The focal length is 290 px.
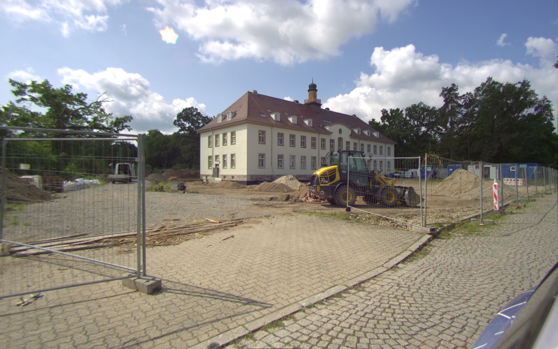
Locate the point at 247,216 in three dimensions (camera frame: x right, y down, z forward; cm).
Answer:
(-90, 142, 942)

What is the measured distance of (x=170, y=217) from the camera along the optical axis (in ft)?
30.2

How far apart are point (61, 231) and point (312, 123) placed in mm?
53510

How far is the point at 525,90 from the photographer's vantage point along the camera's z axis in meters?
61.4

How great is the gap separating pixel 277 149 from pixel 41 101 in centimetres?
4274

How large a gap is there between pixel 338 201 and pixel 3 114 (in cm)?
5552

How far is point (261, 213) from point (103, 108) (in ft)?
163

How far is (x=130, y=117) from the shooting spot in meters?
54.0

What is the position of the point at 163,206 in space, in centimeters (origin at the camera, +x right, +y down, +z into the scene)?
(-449, 138, 1159)

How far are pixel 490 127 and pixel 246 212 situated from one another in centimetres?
7523

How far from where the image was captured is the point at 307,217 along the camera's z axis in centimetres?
919

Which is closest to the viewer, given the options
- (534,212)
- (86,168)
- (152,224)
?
(152,224)

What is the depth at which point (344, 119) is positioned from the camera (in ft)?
238

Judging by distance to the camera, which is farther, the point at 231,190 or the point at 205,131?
the point at 205,131

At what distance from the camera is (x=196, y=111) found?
3148 inches

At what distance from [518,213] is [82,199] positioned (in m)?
20.2

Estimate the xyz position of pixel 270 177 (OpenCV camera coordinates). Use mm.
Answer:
(-884, 1062, 49280)

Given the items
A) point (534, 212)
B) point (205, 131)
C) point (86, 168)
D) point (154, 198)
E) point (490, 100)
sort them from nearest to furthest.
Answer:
point (534, 212) → point (154, 198) → point (205, 131) → point (86, 168) → point (490, 100)

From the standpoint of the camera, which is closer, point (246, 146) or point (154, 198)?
point (154, 198)

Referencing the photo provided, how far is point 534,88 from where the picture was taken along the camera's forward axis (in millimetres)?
67071

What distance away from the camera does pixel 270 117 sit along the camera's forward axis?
51.1 metres

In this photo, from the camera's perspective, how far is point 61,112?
52331 millimetres

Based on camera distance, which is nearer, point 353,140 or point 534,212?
point 534,212
